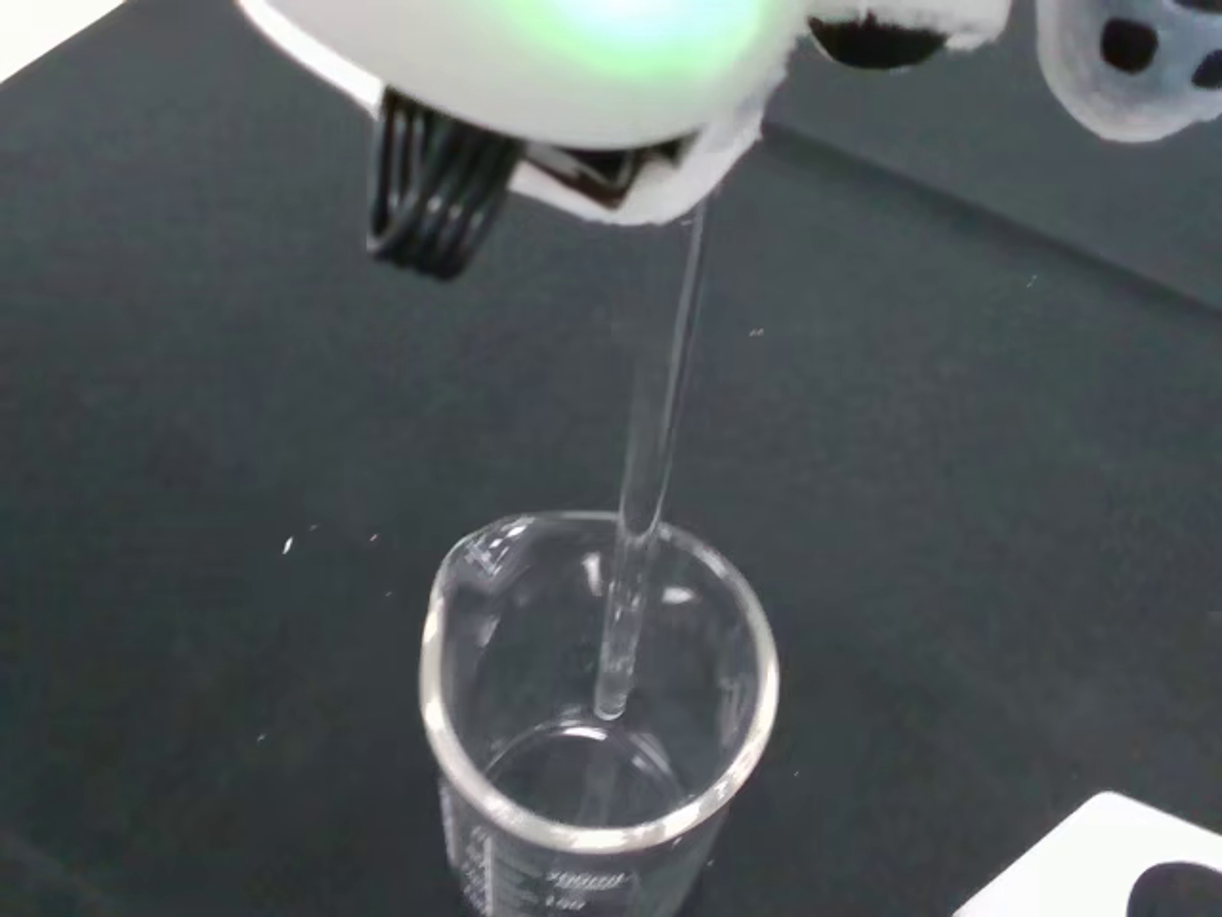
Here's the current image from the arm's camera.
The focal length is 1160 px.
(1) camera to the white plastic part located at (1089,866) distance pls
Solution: 21.8 cm
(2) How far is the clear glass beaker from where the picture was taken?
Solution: 29.8 cm
